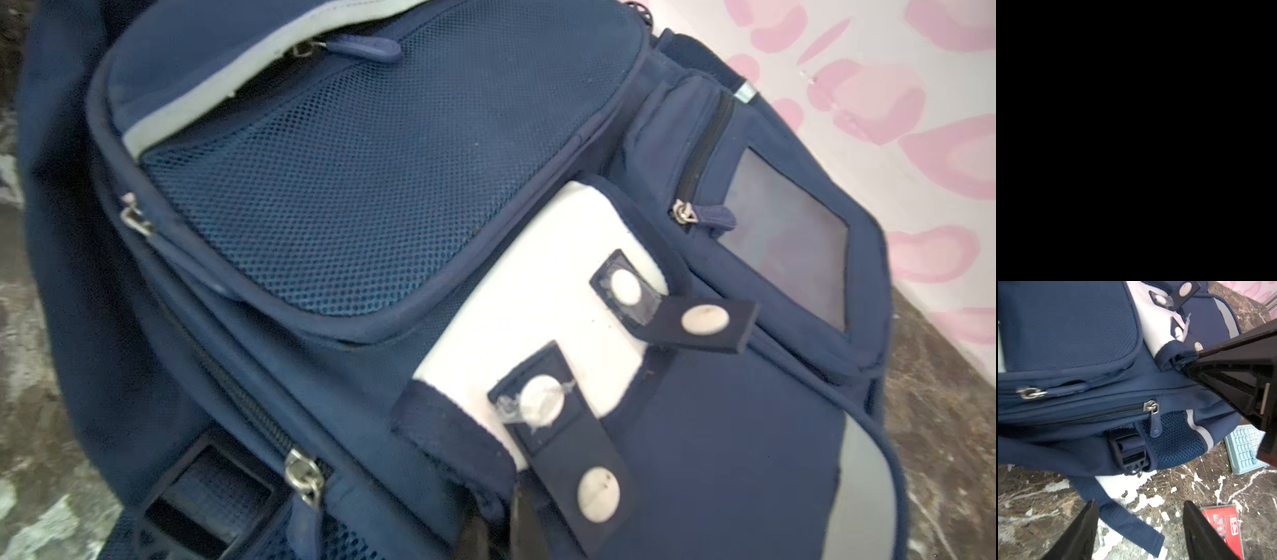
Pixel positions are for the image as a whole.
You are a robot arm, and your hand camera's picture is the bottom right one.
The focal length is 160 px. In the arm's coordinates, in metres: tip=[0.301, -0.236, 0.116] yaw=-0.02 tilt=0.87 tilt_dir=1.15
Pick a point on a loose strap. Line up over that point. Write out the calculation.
Loose strap: pixel (1120, 513)
Where the gripper would land: (1100, 493)
Offset right in the image ≈ 0.024 m
Offset up in the image ≈ -0.022 m
Image right, in the arm's axes = (cos(yaw), sin(yaw)) = (cos(-0.02), sin(-0.02)) = (1.000, -0.020)
Image up, in the arm's axes = (-sin(yaw), cos(yaw)) = (0.020, 1.000)
Move = offset right × image right + offset up × image up = 0.024 × (1.000, -0.020) + (-0.022) × (0.020, 1.000) = (0.024, -0.022) m
Target = tip + move = (0.301, -0.236) + (0.024, -0.022) = (0.325, -0.258) m
Length of the move = √(0.024² + (-0.022)²) = 0.033 m
Already lined up (within 0.02 m)? 0.033 ≥ 0.02, so no
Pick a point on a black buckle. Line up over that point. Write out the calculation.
Black buckle: pixel (1129, 450)
Where the gripper would land: (1100, 493)
Offset right in the image ≈ 0.008 m
Offset up in the image ≈ 0.038 m
Image right, in the arm's axes = (cos(yaw), sin(yaw)) = (cos(-0.02), sin(-0.02)) = (1.000, -0.020)
Image up, in the arm's axes = (-sin(yaw), cos(yaw)) = (0.020, 1.000)
Move = offset right × image right + offset up × image up = 0.008 × (1.000, -0.020) + 0.038 × (0.020, 1.000) = (0.009, 0.038) m
Target = tip + move = (0.301, -0.236) + (0.009, 0.038) = (0.310, -0.198) m
Length of the move = √(0.009² + 0.038²) = 0.039 m
Already lined up (within 0.02 m)? 0.039 ≥ 0.02, so no
